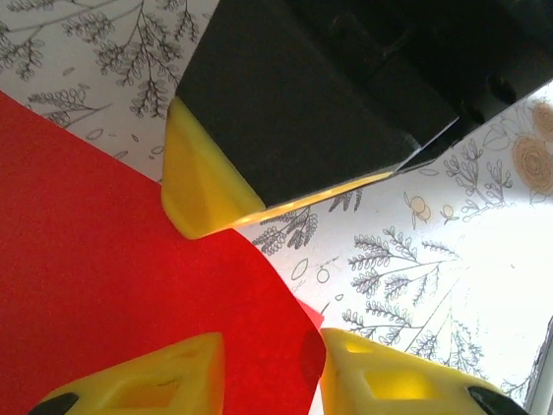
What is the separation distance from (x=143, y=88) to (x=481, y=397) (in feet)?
0.498

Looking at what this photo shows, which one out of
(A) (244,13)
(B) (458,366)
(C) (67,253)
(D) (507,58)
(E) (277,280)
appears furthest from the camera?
(B) (458,366)

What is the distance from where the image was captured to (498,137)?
24.2 cm

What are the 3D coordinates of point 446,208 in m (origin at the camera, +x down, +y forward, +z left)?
(0.001, 0.208, -0.091)

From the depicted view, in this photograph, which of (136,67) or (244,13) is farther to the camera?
(136,67)

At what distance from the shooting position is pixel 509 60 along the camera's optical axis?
0.064 m

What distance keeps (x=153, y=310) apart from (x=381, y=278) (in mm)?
103

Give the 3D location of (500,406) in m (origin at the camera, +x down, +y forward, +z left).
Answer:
(0.031, 0.060, -0.035)

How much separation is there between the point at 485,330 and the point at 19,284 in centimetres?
20.9

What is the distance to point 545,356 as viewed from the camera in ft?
0.689

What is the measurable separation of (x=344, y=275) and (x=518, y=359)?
0.366 ft

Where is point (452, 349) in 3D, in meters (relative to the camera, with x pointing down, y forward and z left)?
(0.069, 0.186, -0.085)

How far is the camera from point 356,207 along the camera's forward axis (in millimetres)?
184

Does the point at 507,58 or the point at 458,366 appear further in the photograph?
the point at 458,366

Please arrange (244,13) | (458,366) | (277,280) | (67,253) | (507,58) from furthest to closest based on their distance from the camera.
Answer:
(458,366)
(277,280)
(67,253)
(244,13)
(507,58)

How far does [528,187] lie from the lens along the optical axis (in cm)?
24.2

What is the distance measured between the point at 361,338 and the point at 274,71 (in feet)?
0.203

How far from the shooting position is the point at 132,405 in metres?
0.072

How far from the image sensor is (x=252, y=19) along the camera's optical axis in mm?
84

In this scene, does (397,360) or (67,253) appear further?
(67,253)

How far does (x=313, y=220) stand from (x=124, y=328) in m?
0.089

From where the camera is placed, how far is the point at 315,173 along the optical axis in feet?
0.274

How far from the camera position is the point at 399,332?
17.6 centimetres
